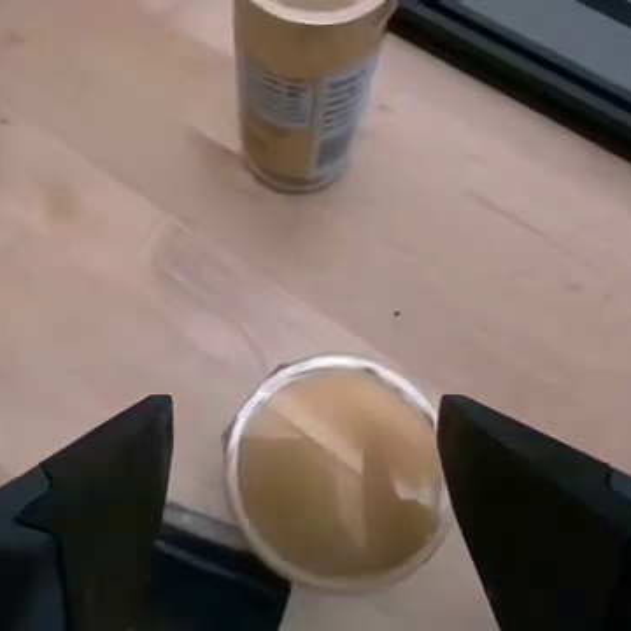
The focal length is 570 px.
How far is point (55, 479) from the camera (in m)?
0.070
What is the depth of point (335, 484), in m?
0.137
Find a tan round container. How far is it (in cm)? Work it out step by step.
Location: (337, 489)
Endpoints: (317, 358), (353, 590)
Size in pixels = sqrt((353 - 317)**2 + (590 - 358)**2) = 235 px
Real size ~ 5.6 cm
Depth = focal length * real size / size in pixels = 570 * 5.6 / 235 = 13.6 cm
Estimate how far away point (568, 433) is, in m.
0.248
